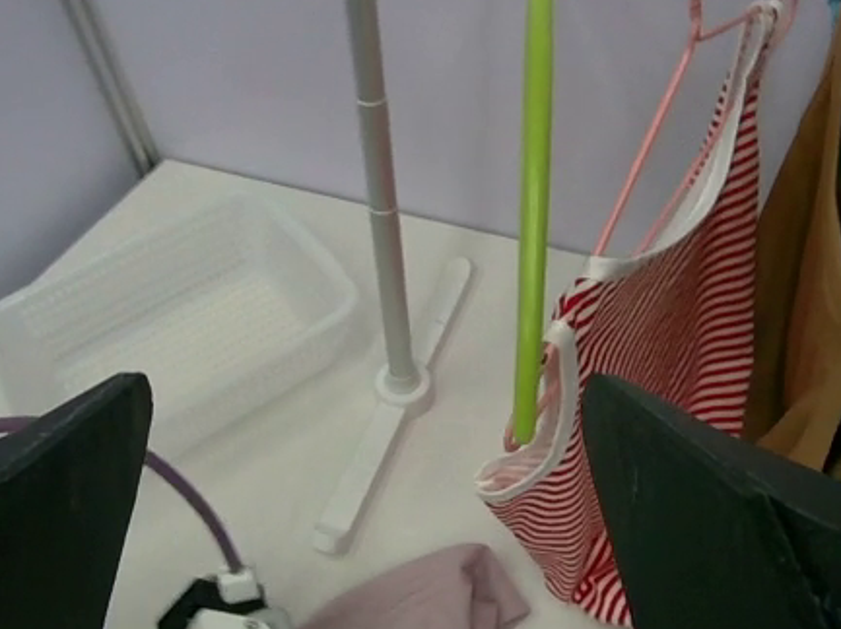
To bring the brown garment at (834, 334) into line with the stationary gripper, toward which side of the picture should it be moved? Format: JSON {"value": "left"}
Horizontally in the image, is the red-and-white striped garment at (661, 319) on the left or the right of the brown garment at (834, 334)? Format: JSON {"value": "left"}
